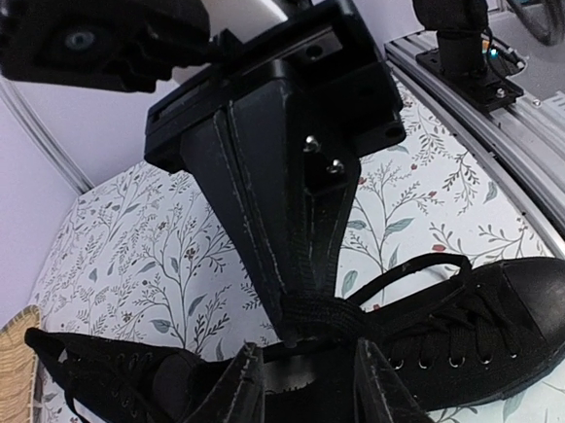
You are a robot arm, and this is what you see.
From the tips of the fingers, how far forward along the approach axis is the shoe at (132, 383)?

52 mm in the pointing direction.

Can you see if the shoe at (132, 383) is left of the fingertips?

yes

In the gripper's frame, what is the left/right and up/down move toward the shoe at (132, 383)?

Shift 134 mm left and 131 mm down.

